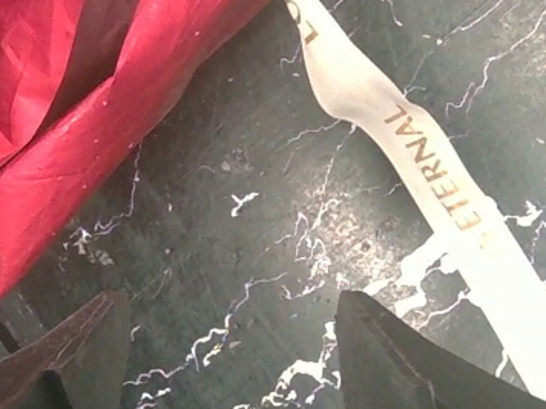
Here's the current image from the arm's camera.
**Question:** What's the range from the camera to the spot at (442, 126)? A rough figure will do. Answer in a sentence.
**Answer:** It's about 11 in away.

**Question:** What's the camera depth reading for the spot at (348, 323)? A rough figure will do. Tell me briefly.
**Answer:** Maybe 5 in.

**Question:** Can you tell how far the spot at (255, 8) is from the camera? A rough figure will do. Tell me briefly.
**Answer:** 10 in, roughly.

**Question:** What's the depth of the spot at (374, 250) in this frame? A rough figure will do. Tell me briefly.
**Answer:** Around 11 in.

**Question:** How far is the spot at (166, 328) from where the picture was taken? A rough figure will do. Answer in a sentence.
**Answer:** Its depth is about 13 in.

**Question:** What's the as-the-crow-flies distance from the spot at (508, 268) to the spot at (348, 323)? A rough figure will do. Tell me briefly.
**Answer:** Close to 6 in.

